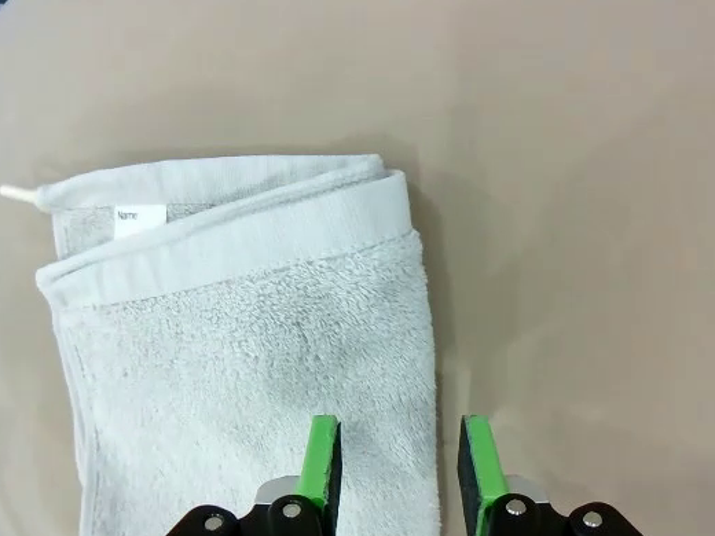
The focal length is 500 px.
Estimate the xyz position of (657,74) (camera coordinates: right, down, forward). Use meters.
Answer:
(0.093, -0.063, 0.129)

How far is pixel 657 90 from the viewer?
0.130 meters

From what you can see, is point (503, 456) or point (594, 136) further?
point (503, 456)

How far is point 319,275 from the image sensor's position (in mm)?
149

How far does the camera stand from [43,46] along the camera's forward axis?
0.214 meters

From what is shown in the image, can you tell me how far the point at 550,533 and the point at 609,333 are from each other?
3.21 inches

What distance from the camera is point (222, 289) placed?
16.4cm

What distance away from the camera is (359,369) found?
0.151 m

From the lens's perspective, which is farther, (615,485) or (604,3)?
(615,485)

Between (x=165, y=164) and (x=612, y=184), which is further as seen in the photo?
(x=165, y=164)

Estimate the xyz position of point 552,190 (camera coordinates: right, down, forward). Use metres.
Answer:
(0.061, -0.025, 0.147)

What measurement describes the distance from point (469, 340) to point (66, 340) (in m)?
0.174

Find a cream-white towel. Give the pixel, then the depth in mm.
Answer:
(245, 359), 164 mm

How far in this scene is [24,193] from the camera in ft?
0.739

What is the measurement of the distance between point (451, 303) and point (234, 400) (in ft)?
0.274

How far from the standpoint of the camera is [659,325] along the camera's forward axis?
0.463ft

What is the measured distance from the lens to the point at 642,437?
0.148 metres

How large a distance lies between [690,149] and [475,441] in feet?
0.369
